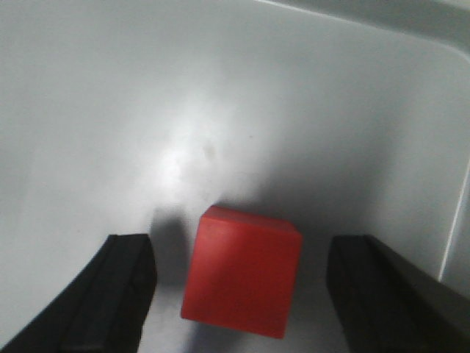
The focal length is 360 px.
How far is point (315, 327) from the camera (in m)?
0.152
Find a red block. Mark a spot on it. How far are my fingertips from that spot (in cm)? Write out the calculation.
Where the fingertips would meet: at (235, 254), depth ≈ 12.0 cm
Red block: at (245, 254), depth ≈ 12.1 cm
Forward = object depth - fingertip depth = 12.1 - 12.0 = 0.1 cm
Right of the fingertips ≈ 0.3 cm
Down from the fingertips ≈ 0.0 cm
Distance = sqrt(forward^2 + right^2 + down^2) = sqrt(0.1^2 + 0.3^2 + 0.0^2) = 0.3 cm
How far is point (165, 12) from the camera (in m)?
0.166
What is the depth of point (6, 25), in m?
0.169
